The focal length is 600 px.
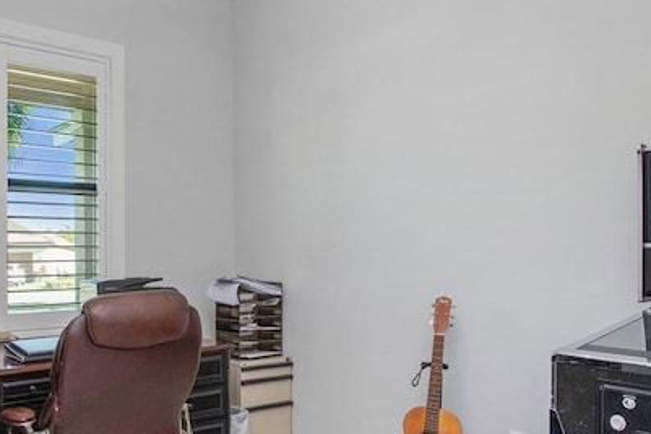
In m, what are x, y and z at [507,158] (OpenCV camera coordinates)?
(0.75, -0.24, 2.64)

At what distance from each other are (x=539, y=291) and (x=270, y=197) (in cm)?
178

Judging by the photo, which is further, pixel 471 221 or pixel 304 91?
pixel 304 91

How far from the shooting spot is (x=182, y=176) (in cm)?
374

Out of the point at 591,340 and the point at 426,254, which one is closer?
the point at 591,340

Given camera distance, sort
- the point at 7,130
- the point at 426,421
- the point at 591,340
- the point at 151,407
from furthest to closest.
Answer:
the point at 7,130
the point at 426,421
the point at 151,407
the point at 591,340

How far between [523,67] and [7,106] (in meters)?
2.50

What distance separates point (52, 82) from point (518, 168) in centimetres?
245

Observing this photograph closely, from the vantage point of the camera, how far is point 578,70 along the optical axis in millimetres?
2447

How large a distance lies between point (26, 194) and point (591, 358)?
2.78 metres

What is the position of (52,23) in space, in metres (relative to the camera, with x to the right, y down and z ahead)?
(-1.48, -1.05, 3.23)

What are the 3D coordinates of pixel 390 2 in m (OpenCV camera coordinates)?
(0.31, -1.05, 3.12)

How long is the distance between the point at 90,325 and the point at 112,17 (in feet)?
7.27

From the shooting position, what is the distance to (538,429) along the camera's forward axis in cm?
244

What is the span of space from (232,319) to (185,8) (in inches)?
77.7

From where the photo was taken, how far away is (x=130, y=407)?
2.06 m

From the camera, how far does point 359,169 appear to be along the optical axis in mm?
3224

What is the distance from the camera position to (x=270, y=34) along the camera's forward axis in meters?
3.80

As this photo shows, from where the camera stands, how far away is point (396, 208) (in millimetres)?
3040

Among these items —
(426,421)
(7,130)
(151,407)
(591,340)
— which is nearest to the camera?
(591,340)

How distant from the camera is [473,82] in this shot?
2775mm

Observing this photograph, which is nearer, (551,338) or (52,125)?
(551,338)

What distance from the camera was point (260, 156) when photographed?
3.83 meters
